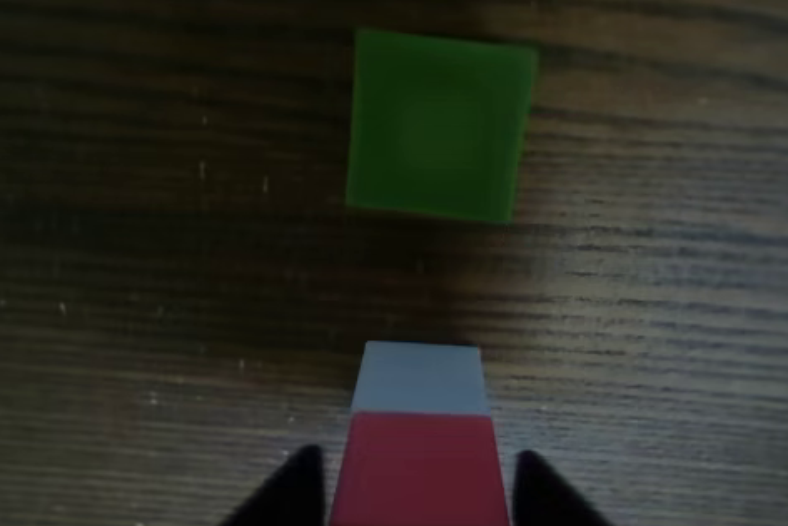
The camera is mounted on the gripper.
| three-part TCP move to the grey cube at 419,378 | Right by 0.0 cm, up by 0.9 cm, forward by 1.8 cm. |
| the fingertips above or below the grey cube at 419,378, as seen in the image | Below. |
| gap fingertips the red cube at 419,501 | 1.8 cm. |
